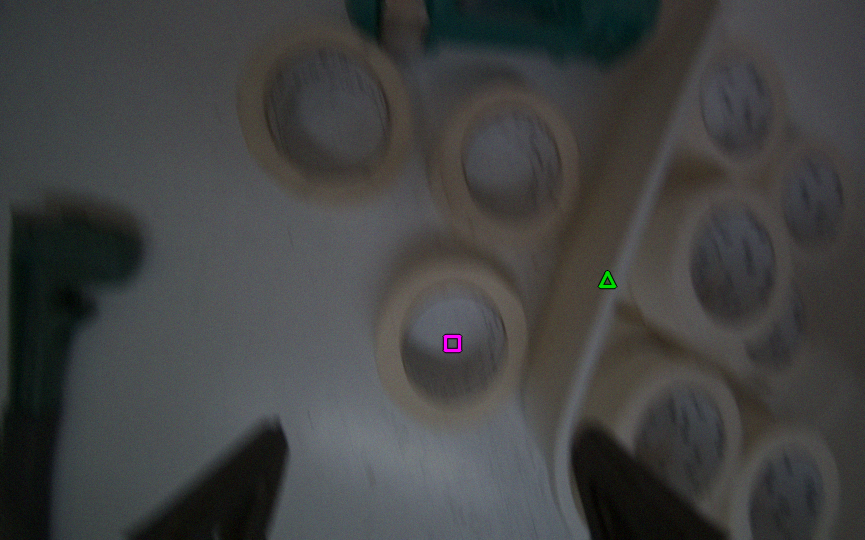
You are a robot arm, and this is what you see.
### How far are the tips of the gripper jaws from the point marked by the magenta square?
Close to 164 mm.

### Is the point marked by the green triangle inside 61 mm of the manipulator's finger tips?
no

